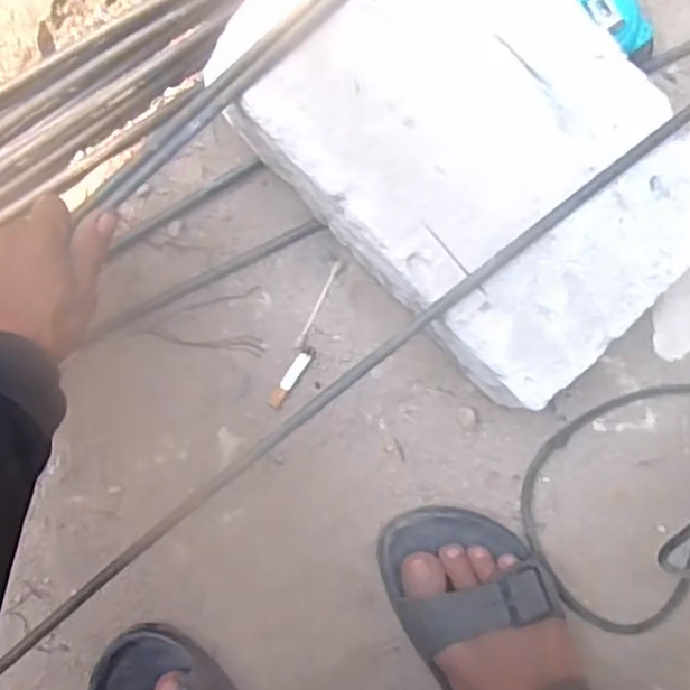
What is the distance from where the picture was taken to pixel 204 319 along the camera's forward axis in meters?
0.550

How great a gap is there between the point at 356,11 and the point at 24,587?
18.83 inches

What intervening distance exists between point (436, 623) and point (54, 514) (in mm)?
301

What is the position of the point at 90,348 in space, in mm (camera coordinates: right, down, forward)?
(-196, 3, 536)

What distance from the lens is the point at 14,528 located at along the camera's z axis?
34.9 centimetres

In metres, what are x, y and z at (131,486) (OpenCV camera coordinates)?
(-0.167, 0.111, 0.542)

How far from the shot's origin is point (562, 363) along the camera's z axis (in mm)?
467

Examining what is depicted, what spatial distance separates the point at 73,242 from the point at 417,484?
1.005 ft

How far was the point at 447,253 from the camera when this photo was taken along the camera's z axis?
0.459 metres

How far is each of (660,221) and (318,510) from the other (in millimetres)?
309

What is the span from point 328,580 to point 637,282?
302 millimetres

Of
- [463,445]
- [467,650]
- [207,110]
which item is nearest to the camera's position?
[207,110]

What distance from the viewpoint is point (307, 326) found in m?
0.558

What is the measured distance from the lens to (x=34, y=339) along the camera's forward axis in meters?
0.398

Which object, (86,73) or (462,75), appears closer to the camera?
(462,75)

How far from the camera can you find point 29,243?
416 mm

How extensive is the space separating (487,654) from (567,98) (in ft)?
1.225

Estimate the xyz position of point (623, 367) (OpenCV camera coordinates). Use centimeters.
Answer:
(21.4, 1.9, 56.9)

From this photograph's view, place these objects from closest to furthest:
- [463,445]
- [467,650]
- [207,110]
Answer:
[207,110] < [467,650] < [463,445]

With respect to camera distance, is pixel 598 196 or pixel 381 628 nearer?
pixel 598 196

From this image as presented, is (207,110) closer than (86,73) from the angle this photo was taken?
Yes

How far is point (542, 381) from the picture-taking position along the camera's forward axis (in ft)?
1.530

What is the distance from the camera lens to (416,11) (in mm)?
465
